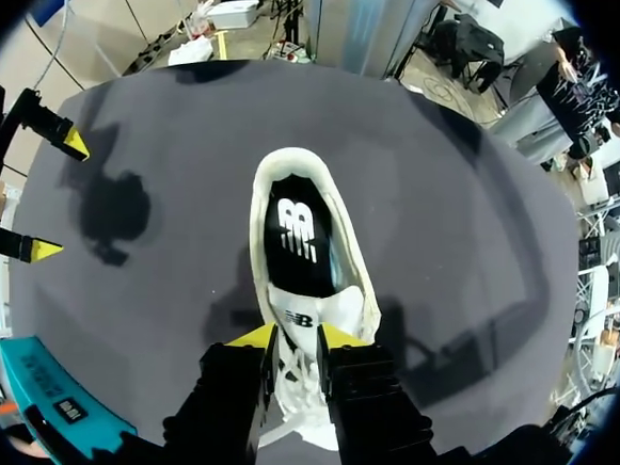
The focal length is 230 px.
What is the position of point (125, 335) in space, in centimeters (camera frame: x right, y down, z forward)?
(-24.4, 13.6, 20.1)

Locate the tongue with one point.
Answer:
(301, 320)

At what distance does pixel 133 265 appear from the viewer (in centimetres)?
22.0

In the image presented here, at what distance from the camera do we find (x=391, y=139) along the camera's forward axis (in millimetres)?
273

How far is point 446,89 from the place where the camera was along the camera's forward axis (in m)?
1.33

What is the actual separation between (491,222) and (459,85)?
2014mm

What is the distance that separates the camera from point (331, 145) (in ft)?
0.87

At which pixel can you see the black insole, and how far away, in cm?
(298, 239), 19.6 cm

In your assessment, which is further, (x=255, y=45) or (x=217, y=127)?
(x=255, y=45)

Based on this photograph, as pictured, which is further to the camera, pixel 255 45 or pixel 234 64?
pixel 255 45

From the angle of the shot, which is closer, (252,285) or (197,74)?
(252,285)

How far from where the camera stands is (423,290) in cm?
23.7

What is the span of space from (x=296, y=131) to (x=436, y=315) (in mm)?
288

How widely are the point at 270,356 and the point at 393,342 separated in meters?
0.19

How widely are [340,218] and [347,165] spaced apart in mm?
129

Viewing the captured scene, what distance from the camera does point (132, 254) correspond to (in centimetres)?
22.3

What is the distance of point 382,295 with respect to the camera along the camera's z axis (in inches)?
9.20

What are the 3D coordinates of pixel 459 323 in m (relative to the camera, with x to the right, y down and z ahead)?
(0.198, 0.118, 0.232)

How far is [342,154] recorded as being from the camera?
26.3cm
